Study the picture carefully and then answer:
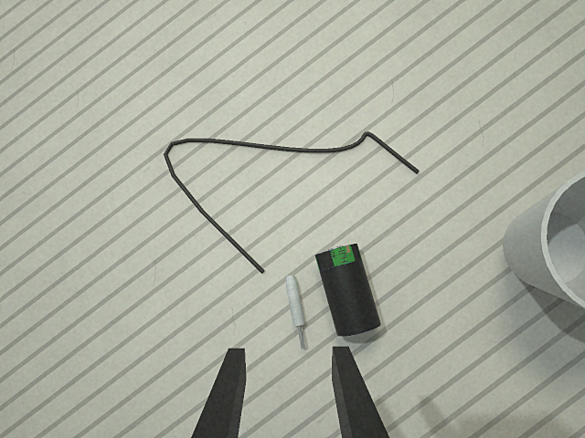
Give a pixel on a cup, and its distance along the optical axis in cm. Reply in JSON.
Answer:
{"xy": [560, 240], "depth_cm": 27.6}

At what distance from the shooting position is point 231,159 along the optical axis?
31.5cm

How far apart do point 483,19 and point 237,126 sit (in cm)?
22.2

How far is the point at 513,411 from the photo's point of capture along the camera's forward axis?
0.268m

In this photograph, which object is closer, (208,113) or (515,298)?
(515,298)

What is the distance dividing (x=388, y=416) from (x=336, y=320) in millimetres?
86

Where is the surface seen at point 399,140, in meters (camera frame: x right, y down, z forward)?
(0.087, -0.064, 0.302)

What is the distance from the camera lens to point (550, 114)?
29.2 centimetres

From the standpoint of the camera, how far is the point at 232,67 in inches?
12.81

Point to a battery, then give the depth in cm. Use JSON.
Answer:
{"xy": [347, 290], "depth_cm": 25.9}

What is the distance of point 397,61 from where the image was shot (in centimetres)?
31.0

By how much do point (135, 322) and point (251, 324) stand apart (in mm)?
97

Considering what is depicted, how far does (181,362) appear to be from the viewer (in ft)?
0.979

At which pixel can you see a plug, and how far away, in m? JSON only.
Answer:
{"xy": [295, 307], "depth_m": 0.285}

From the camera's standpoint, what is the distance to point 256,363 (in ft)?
0.958

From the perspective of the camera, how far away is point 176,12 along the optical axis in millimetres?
338

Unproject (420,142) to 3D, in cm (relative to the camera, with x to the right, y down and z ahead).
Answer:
(10.4, -6.2, 30.0)

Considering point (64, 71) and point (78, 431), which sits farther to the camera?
point (64, 71)

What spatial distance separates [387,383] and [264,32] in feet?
1.008

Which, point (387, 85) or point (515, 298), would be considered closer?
point (515, 298)
